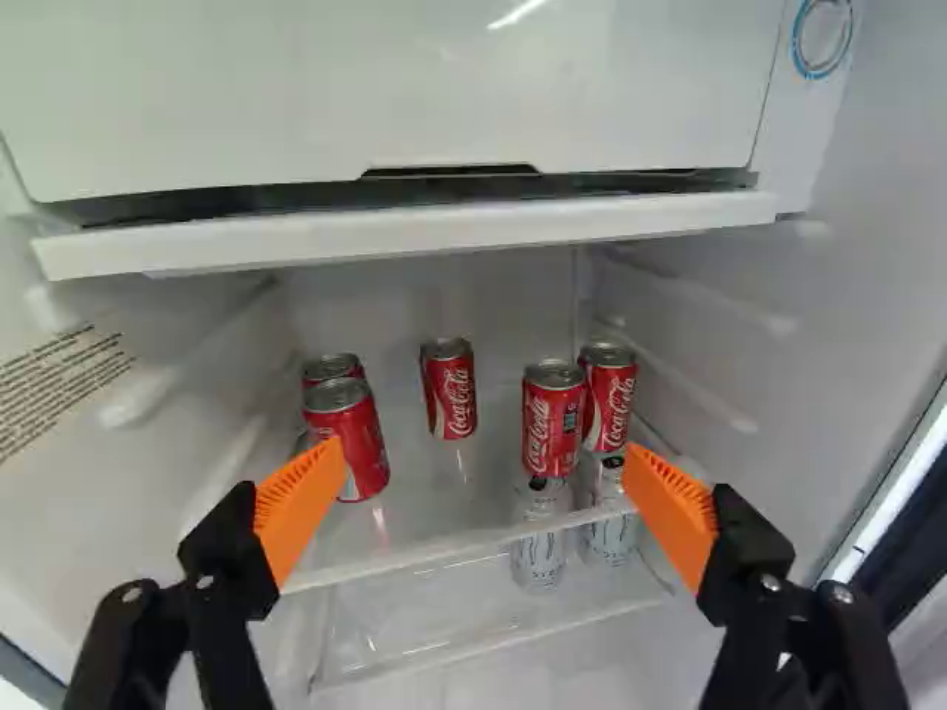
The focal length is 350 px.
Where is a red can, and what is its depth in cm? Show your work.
Pixel: (554, 383)
Opposite edges: (553, 360), (553, 477)
Apparent span = 477 - 360 = 117 px
Actual span ~ 10.9 cm
Distance from the camera = focal length * actual span / apparent span = 350 * 10.9 / 117 = 32.6 cm
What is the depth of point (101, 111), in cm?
11.9
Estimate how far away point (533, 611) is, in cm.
39.9
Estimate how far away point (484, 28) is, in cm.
13.5
